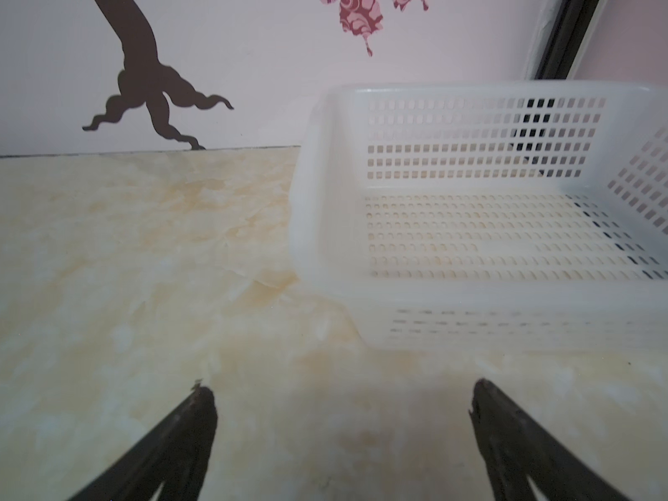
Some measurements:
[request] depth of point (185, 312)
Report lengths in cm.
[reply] 23.5 cm
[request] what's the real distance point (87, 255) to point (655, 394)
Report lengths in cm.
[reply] 46.6 cm
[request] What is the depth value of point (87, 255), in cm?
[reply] 29.2 cm
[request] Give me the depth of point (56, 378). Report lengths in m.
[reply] 0.203 m
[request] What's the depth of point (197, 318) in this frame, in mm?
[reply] 230 mm
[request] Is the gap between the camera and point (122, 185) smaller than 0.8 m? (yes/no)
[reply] Yes
